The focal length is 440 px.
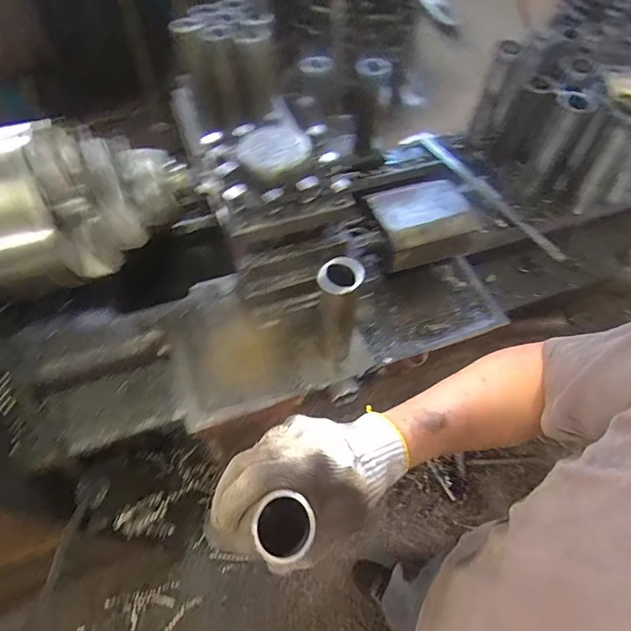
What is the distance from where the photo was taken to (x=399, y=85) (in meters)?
2.235

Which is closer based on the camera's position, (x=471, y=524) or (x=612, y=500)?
(x=612, y=500)

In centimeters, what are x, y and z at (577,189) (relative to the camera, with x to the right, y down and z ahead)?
(46.5, -22.2, 77.8)

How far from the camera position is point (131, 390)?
0.719 metres

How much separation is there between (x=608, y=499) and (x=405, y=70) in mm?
2213

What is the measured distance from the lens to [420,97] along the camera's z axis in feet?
7.013

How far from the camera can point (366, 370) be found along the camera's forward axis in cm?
60.0

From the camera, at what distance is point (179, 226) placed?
774mm

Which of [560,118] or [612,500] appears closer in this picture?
[612,500]

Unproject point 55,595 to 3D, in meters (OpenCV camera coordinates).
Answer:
(-0.687, 0.740, 1.163)

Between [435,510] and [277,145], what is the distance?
3.922 feet

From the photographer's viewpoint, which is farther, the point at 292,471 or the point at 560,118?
the point at 560,118

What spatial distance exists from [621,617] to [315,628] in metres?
1.188

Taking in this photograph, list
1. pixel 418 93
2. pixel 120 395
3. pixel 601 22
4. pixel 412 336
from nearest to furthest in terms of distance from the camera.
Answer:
1. pixel 412 336
2. pixel 120 395
3. pixel 601 22
4. pixel 418 93

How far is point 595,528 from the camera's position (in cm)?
24.1

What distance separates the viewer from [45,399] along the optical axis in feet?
2.181

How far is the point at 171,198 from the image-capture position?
592mm

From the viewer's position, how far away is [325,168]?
534mm

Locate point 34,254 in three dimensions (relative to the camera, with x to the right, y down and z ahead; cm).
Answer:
(-33.0, -7.2, 51.6)

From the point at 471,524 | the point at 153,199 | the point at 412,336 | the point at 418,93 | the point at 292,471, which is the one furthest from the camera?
the point at 418,93

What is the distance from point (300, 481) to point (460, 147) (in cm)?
78.6

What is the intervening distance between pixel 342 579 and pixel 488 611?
41.73 inches

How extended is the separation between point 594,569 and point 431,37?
2682 millimetres
